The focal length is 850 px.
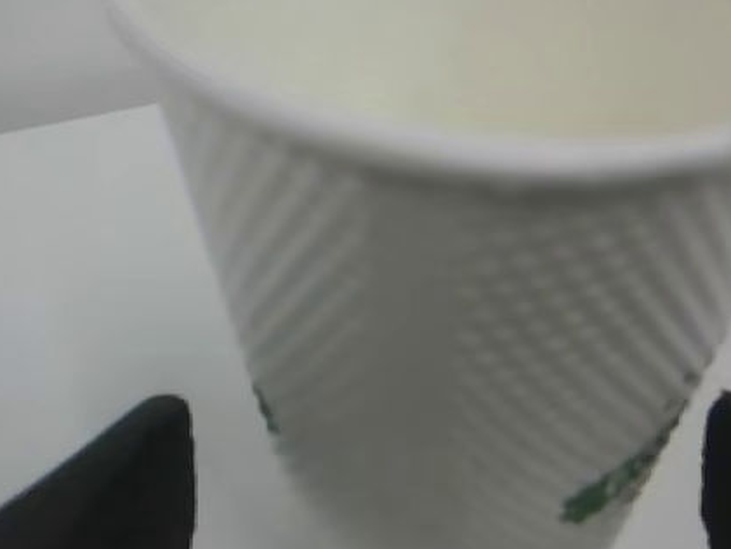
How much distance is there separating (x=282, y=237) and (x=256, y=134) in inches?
0.45

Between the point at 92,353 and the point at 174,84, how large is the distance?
0.14 m

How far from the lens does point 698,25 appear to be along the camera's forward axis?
11.4 centimetres

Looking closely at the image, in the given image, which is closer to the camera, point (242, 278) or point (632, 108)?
point (242, 278)

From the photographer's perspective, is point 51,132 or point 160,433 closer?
point 160,433

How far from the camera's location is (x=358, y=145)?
2.58 inches

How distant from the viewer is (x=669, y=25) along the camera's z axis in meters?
0.12

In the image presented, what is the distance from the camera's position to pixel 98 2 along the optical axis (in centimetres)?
28.9

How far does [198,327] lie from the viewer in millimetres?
215

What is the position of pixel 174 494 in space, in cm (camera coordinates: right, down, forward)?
(-2.2, 2.6, 10.6)

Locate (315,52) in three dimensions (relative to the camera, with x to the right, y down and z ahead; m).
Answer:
(-0.008, -0.035, 0.133)

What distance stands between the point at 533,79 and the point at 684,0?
3.0 cm

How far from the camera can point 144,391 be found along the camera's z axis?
201mm

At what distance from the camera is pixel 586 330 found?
0.08 m

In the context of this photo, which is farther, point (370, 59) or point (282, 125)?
point (370, 59)

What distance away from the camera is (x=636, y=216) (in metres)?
0.07

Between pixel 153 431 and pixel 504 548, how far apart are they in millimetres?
48

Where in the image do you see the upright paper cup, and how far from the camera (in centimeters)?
[521, 280], 7.2 centimeters
